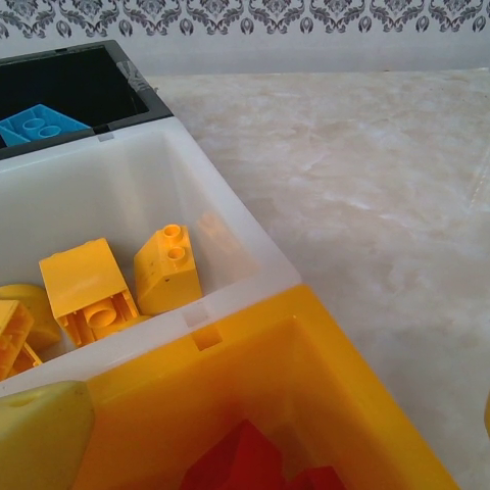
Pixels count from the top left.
Input: After a 1.2 cm push forward along its pointing axis, is the end effector still shy of the orange bin at <308, 351>?
Output: Yep
Input: sideways move needed to align with the white bin at <135, 185> in cm? Use a full sentence.
Output: Laterally, the white bin at <135, 185> lies away from the gripper tips by 7.5 cm to the left.
Input: Compute the lateral displacement of the orange bin at <308, 351> from the center of the fingertips. Report lengths in cm. Use a full sentence.
Output: To line the gripper up with the orange bin at <308, 351>, it needs to move 0.6 cm to the right.
Input: Up or down in my own frame, to aim at the white bin at <135, 185>? Use a full sentence.
Output: To line up on the white bin at <135, 185>, the camera view shows the gripper should go up.
Input: Looking down the gripper's axis, how far ahead of the tips is the white bin at <135, 185> in cm? Use a full sentence.
Output: Depth-wise, along the approach, the white bin at <135, 185> lies in front of the fingers by 12.2 cm.
